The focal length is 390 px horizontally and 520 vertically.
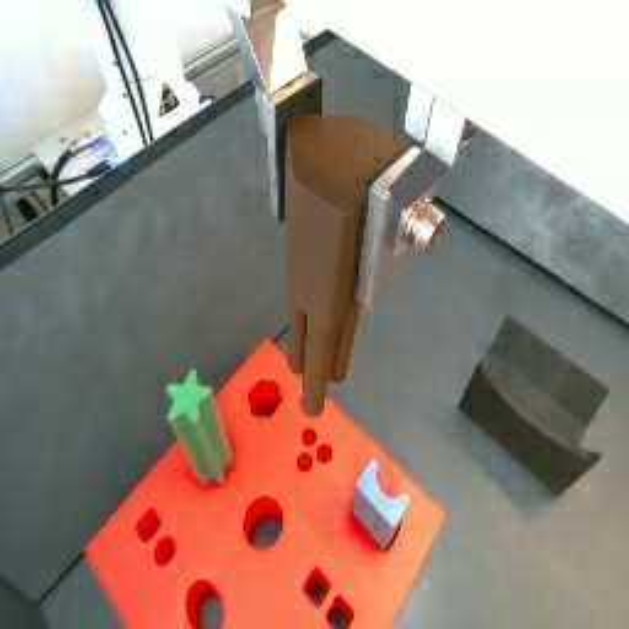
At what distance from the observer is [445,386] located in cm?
46.6

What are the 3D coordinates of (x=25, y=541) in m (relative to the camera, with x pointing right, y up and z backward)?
(-0.260, -0.156, -0.352)

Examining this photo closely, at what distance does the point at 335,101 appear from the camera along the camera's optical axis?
0.540 metres

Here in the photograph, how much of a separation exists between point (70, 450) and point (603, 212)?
2.202ft

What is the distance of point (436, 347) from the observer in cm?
49.4

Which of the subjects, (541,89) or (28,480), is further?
(28,480)

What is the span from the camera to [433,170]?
0.109 m

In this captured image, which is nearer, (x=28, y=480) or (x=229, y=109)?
(x=28, y=480)

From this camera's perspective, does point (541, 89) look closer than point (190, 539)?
Yes

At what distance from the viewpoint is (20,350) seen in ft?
1.133

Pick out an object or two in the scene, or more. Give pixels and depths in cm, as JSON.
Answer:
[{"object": "board", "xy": [379, 504], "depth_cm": 30.4}]

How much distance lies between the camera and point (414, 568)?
32.8 centimetres

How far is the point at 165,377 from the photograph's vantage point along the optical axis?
1.379 ft

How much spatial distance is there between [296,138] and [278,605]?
29.3 cm

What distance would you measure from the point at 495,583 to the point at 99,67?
35.65 inches

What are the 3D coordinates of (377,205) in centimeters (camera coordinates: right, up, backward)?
(2.0, 2.4, -11.0)

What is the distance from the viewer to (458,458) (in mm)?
425

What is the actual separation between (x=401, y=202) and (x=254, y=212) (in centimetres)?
38.9
